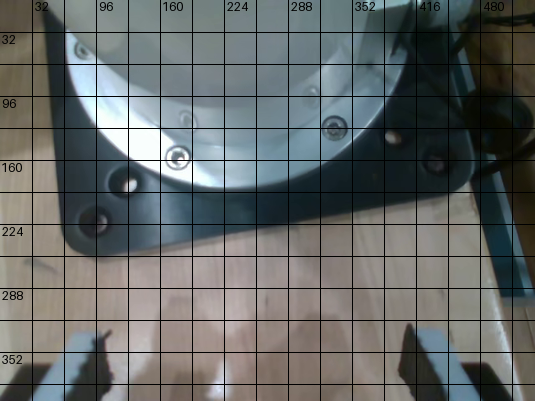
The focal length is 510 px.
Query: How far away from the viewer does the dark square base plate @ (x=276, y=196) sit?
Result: 17.9 cm.
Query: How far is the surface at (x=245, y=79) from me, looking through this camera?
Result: 13.1 cm.
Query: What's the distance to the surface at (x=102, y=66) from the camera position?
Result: 17.9 cm.
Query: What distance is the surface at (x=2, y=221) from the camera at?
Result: 19.0 cm.
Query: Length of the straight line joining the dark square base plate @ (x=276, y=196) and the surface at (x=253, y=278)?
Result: 3.0 cm.
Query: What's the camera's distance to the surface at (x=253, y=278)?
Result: 17.8 cm.
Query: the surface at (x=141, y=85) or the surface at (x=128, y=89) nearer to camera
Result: The surface at (x=141, y=85).
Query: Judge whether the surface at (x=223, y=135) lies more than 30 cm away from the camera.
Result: No.
